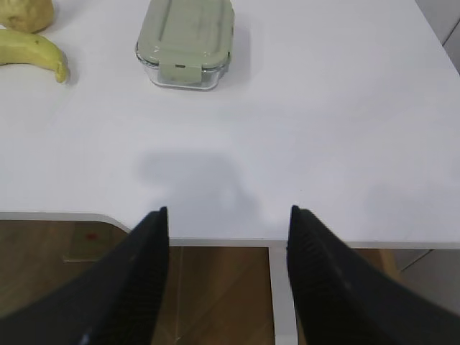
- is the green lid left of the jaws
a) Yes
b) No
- a
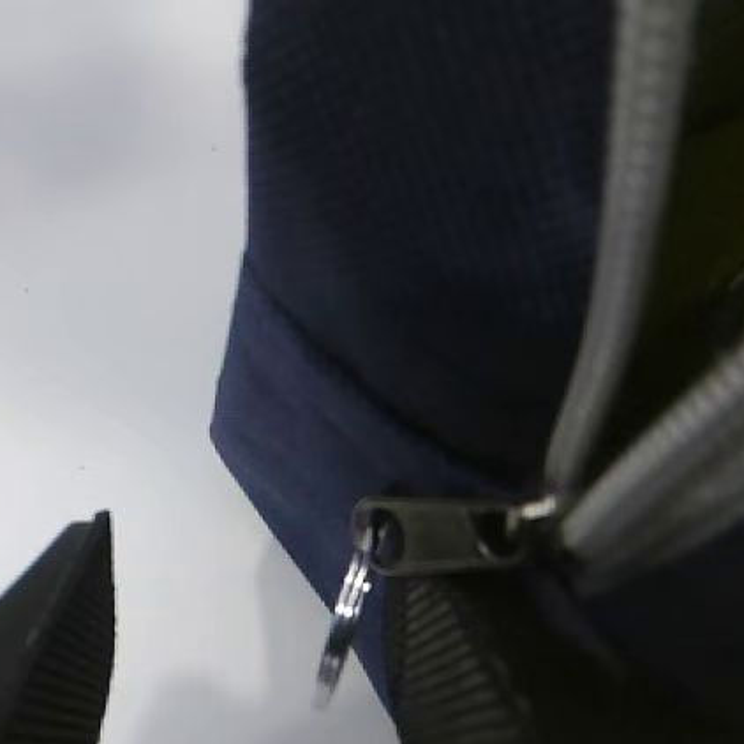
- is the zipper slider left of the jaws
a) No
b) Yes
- a
